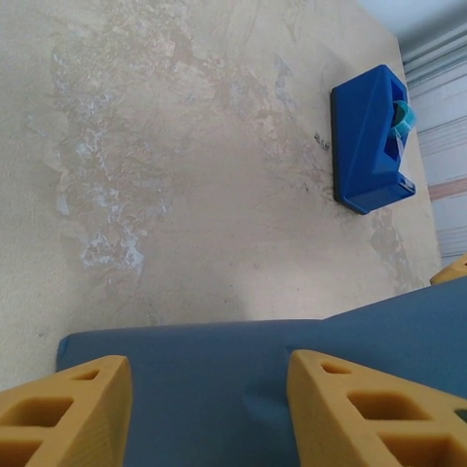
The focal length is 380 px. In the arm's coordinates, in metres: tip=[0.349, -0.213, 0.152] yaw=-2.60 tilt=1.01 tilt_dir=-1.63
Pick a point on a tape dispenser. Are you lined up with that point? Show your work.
Tape dispenser: pixel (369, 136)
Going straight down, the gripper lands at: (27, 359)
Error right in the image ~ 0.302 m
Error up in the image ~ 0.228 m
Image right, in the arm's axes = (cos(yaw), sin(yaw)) = (cos(-2.60), sin(-2.60)) = (-0.857, -0.516)
Image up, in the arm's axes = (-sin(yaw), cos(yaw)) = (0.516, -0.857)
Move = error right * image right + error up * image up = 0.302 * (-0.857, -0.516) + 0.228 * (0.516, -0.857) = (-0.141, -0.351) m
Goal = tip + move = (0.349, -0.213) + (-0.141, -0.351) = (0.208, -0.564) m
Distance to move = sqrt((-0.141)**2 + (-0.351)**2) = 0.378 m
Lined up (within 0.02 m)? 0.378 >= 0.02, so no
